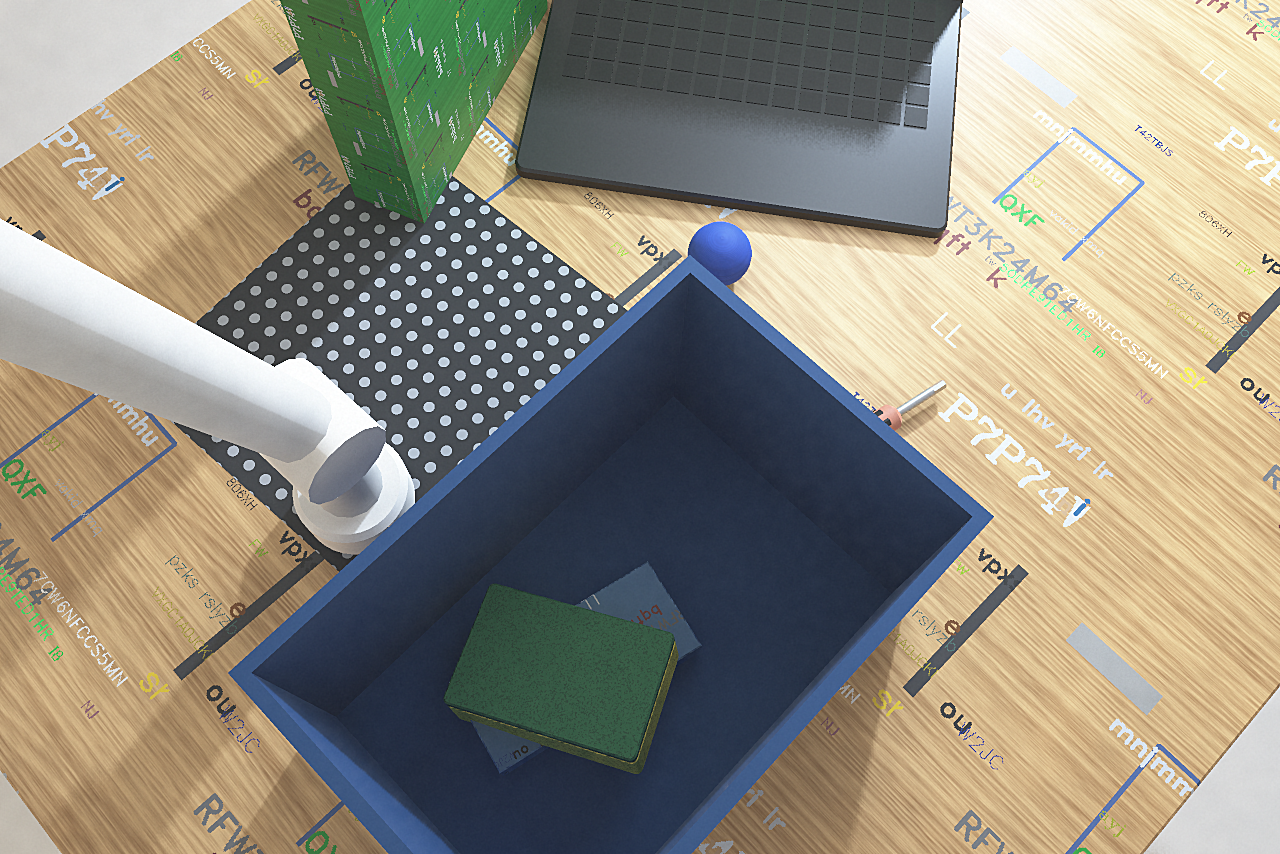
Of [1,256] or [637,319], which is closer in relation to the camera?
[1,256]

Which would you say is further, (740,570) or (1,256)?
(740,570)

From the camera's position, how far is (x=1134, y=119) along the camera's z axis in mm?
830

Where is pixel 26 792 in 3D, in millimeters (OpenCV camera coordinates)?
(-349, 208, 647)

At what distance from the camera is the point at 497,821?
644 millimetres

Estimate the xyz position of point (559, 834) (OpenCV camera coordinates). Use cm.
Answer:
(-4.6, 23.1, 64.3)

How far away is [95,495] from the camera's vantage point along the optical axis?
27.96 inches

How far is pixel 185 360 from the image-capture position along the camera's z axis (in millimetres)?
434

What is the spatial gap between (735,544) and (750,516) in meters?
0.021

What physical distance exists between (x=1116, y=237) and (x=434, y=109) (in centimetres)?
47.5

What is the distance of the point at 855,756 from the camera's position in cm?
66.5

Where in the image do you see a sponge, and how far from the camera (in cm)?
(564, 677), 62.1 cm

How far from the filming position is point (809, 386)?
1.882 feet

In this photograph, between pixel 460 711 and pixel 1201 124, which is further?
pixel 1201 124

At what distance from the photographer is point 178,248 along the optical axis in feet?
2.538

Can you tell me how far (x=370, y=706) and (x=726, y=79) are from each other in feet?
1.621

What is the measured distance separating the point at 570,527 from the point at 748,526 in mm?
111

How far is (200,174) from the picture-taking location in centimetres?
79.5
